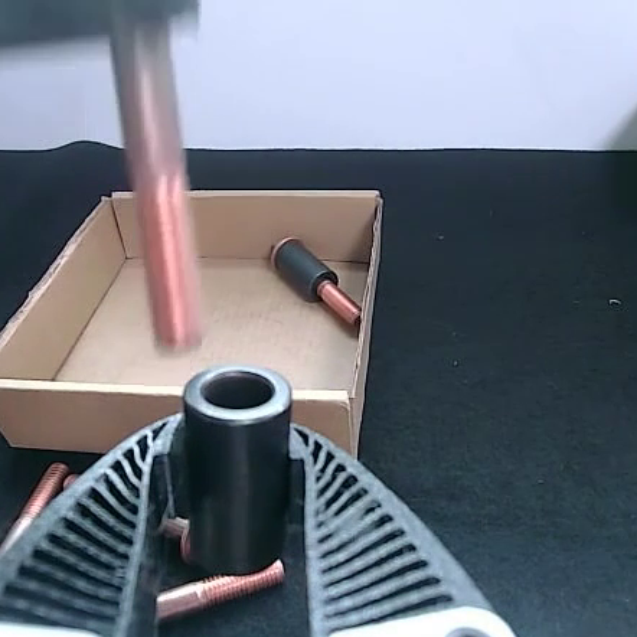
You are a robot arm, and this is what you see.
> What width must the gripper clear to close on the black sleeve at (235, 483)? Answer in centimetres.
around 1.9 cm
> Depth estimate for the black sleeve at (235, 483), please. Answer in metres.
around 0.115 m
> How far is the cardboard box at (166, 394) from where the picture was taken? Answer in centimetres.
around 24.8 cm
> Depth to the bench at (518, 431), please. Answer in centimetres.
around 27.2 cm
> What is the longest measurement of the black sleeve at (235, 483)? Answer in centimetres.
around 3.9 cm
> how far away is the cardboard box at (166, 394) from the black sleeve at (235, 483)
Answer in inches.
around 5.4 in
